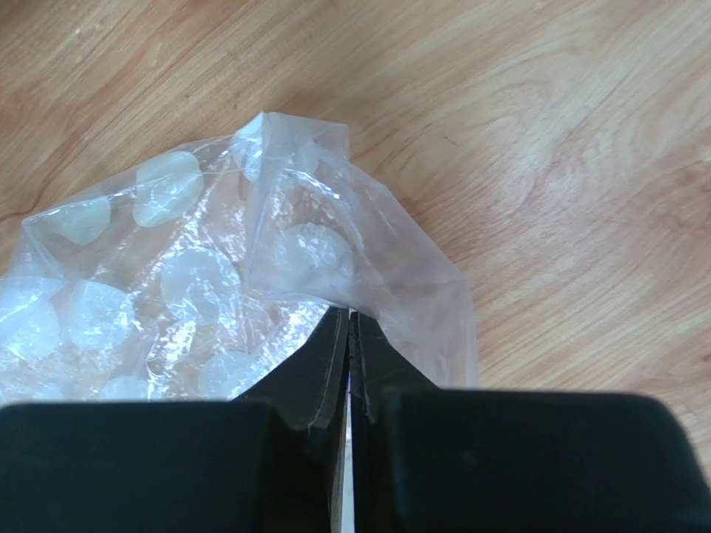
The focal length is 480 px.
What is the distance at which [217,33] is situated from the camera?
0.483 feet

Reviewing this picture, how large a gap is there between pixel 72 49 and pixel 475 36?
0.425 feet

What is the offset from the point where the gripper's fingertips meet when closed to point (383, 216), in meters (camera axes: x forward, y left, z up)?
(0.007, -0.012, 0.033)

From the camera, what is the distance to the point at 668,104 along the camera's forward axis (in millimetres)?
136

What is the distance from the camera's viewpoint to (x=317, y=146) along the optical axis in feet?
0.501

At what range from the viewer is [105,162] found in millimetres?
165

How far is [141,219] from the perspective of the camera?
0.550 feet

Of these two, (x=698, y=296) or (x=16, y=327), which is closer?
(x=698, y=296)

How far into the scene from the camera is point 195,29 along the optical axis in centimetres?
14.8

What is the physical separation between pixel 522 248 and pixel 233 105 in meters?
0.103

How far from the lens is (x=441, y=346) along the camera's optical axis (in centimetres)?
16.5

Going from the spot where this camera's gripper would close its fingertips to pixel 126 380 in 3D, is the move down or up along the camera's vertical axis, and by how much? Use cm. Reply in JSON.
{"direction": "down", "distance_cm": 2.9}

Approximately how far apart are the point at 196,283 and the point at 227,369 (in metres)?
0.036

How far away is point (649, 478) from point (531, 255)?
0.423 feet

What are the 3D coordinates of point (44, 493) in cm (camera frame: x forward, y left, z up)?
(3.0, 2.0, -1.5)

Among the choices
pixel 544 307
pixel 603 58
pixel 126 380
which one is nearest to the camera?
pixel 603 58

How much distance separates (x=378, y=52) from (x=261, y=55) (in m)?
0.037

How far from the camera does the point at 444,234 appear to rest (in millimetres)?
155

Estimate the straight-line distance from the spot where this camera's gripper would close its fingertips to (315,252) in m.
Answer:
0.027

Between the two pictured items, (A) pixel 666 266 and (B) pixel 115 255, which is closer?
(A) pixel 666 266

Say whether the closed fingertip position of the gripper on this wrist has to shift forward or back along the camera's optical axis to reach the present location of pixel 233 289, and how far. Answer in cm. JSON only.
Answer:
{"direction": "forward", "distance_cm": 1.9}

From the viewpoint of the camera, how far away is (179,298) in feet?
0.570

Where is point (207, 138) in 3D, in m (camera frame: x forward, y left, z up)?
(0.157, 0.049, 0.043)

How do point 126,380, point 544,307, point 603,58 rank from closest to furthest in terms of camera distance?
point 603,58, point 544,307, point 126,380

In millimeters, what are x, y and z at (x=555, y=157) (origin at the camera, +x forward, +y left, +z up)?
(144, -60, 33)
